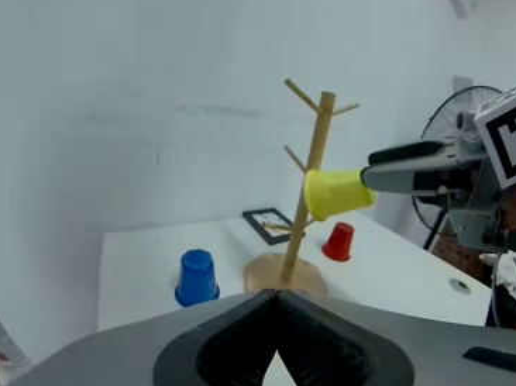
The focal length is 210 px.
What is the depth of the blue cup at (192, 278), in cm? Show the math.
Physical size ≈ 5.3 cm
Edges: (179, 278), (215, 278)
Apparent size = 215 − 179 = 36 px
Depth = focal length × physical size / apparent size = 210 × 5.3 / 36 = 30.9 cm
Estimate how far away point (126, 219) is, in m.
0.43
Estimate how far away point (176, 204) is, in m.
0.49
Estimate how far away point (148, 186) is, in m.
0.44
